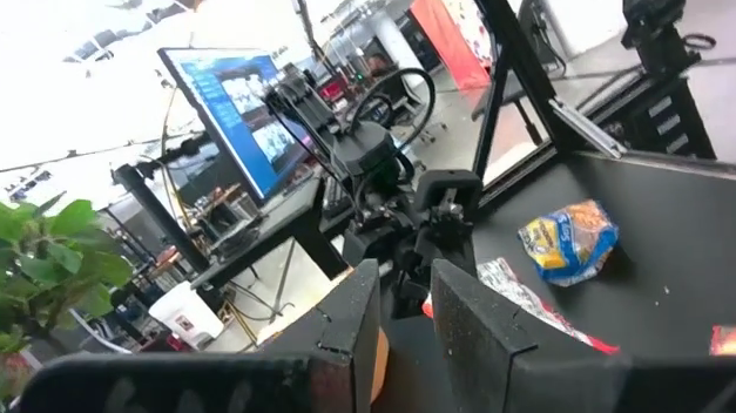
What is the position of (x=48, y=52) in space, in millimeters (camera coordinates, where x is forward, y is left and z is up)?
(3248, 2732, 1321)

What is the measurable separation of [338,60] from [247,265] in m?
4.415

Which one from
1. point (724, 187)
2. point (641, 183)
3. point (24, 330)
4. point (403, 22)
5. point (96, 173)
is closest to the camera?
point (24, 330)

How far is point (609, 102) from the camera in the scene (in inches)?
28.17

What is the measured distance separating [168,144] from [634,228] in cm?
120.2

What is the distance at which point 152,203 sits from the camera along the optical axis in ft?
3.724

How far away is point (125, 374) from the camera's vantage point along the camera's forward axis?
36 mm

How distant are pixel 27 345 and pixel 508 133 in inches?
115.69

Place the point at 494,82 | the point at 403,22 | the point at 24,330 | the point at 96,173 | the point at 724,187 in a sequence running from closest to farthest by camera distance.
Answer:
the point at 24,330 → the point at 724,187 → the point at 494,82 → the point at 96,173 → the point at 403,22

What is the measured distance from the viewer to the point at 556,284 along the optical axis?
447mm

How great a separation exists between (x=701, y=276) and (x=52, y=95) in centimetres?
461.3

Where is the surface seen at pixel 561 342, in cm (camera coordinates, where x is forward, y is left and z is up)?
(6.0, -3.1, -2.2)

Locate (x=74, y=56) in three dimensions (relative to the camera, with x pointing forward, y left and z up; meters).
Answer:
(3.410, 2.639, 1.346)

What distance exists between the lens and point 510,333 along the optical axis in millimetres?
64

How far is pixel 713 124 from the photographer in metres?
1.855

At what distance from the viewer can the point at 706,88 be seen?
7.032ft

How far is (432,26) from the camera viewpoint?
5.164 metres

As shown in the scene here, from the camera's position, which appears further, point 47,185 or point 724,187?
point 47,185

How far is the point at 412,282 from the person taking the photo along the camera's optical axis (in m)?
0.401

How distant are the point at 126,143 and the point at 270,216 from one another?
3913mm

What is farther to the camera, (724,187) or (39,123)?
(39,123)

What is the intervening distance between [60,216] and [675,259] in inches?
23.97

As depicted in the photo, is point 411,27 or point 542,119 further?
point 411,27
